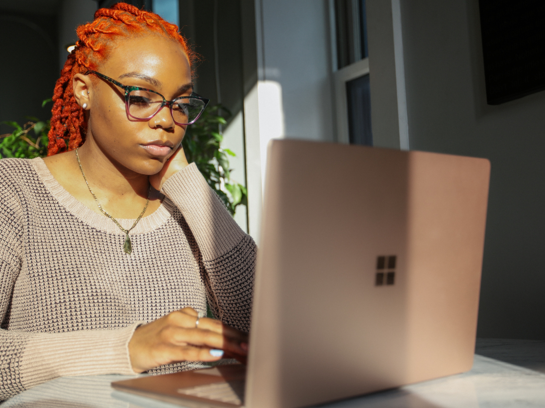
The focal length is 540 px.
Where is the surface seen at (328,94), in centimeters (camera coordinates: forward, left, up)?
(286, -29, 58)

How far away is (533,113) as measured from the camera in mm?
1401

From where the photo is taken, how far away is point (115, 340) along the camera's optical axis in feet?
2.44

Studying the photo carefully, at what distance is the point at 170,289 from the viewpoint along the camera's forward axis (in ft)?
3.82

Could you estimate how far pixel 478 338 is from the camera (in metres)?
1.24

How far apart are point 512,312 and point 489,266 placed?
133 millimetres

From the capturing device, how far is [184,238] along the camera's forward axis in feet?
4.17

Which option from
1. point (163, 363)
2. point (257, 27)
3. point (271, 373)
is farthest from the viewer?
point (257, 27)

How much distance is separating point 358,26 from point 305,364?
251cm

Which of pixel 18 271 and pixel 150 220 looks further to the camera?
pixel 150 220

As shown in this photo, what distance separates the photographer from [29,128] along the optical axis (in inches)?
98.3

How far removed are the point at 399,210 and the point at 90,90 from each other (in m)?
0.86

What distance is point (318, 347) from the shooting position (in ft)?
1.63

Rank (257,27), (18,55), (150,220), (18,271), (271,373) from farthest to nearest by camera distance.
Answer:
(18,55) → (257,27) → (150,220) → (18,271) → (271,373)

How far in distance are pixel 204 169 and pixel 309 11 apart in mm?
1022

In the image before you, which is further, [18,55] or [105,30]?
[18,55]

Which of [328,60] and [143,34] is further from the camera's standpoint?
[328,60]

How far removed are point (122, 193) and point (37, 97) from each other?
5.13 meters

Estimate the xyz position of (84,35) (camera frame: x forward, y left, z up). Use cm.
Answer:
(122, 44, 39)

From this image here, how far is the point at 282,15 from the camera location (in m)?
2.81

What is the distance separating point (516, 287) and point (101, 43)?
1.19 m

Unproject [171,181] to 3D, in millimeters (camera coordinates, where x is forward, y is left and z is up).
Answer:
(1208, 230, 51)

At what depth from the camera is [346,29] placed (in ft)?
9.21
